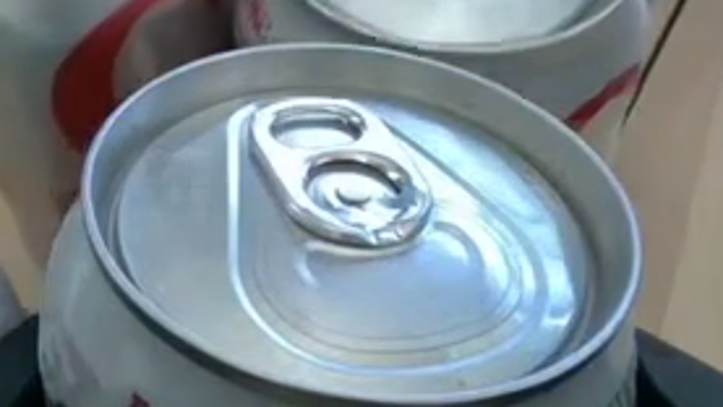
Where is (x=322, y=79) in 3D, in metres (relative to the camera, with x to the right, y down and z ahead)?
(-0.005, -0.014, 0.099)

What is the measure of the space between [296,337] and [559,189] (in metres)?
0.035

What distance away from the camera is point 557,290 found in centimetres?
8.4

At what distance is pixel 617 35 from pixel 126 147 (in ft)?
0.241

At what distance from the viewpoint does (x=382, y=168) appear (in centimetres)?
8.9

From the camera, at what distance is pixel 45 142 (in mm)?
154

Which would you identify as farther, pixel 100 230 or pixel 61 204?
pixel 61 204

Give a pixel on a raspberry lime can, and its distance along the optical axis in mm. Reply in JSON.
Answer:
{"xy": [343, 379], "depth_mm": 72}

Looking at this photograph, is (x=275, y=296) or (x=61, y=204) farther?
(x=61, y=204)

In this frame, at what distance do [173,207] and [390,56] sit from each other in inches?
1.26

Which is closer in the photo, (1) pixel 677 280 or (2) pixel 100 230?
(2) pixel 100 230

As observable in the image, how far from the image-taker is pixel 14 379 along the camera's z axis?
78 mm

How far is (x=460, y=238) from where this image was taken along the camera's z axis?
8.6 centimetres

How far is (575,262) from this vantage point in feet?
0.285

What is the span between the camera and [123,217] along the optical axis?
3.16 inches

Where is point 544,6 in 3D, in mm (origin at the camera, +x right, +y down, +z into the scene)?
(24, -27, 123)

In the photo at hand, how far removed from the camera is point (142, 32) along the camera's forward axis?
0.138 m

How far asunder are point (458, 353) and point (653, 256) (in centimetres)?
23.8
